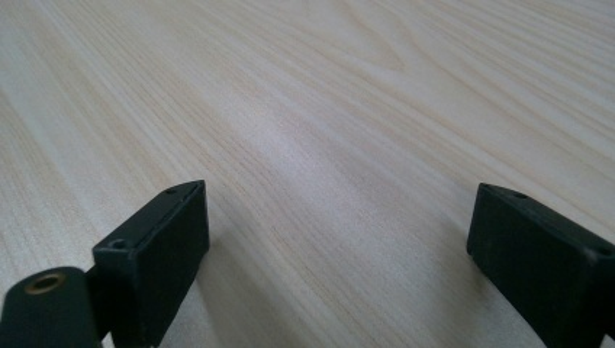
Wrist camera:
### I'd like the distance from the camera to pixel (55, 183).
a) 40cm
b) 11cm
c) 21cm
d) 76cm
b)

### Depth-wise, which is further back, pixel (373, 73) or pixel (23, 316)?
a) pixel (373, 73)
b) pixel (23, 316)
a)

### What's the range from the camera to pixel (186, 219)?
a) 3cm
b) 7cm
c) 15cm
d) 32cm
b)

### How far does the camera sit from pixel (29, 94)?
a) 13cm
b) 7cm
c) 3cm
a)

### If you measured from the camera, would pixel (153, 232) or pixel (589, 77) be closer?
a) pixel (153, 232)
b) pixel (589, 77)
a)

